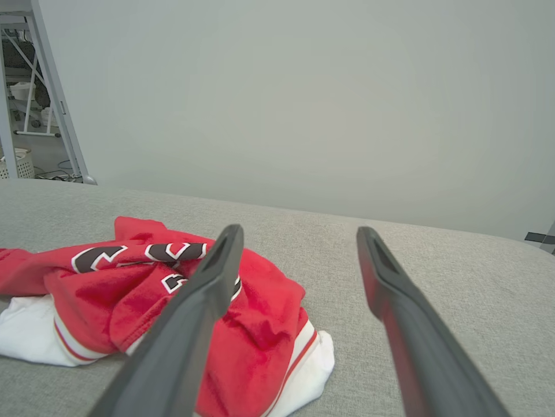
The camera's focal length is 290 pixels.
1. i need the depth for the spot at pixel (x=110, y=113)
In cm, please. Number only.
72.1
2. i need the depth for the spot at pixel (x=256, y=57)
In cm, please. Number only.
55.2
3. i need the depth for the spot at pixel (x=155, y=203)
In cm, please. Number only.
46.0
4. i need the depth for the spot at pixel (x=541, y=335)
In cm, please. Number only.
25.3
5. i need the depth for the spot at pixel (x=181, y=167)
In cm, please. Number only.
73.1
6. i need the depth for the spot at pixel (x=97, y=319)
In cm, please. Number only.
21.2
